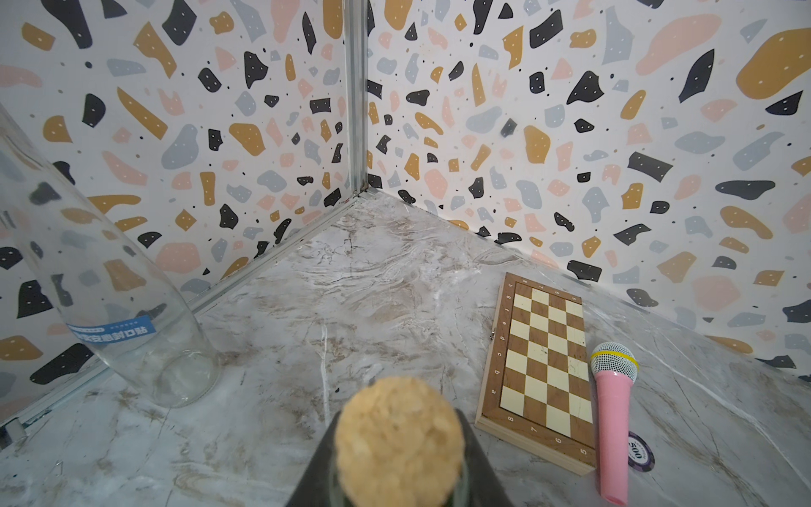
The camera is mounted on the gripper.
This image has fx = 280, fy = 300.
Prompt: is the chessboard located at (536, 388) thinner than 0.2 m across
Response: yep

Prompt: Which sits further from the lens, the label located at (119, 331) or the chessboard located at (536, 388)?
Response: It would be the chessboard.

